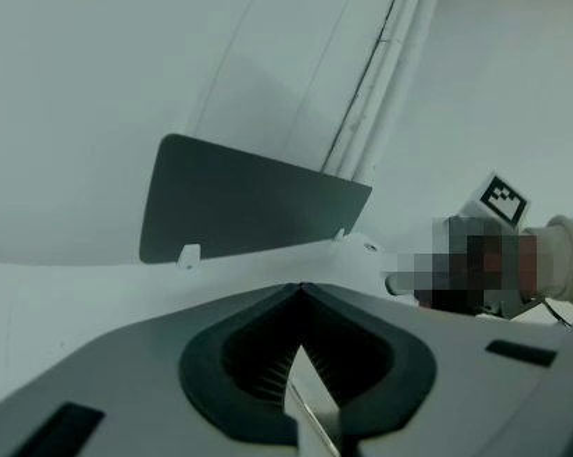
* **depth difference (the surface at 414,151 farther than the surface at 255,43) (millimetres):** 461
* **farther from viewpoint the surface at 233,35 vs the surface at 282,233:** surface at 282,233
* **the surface at 194,276 camera depth (millimetres):** 419
* **depth reading for the surface at 374,218 (millimetres):** 955
* **distance from camera to the surface at 128,322 (millimetres):** 279
* **Euclidean the surface at 255,43–the surface at 414,151 (millimetres):** 810
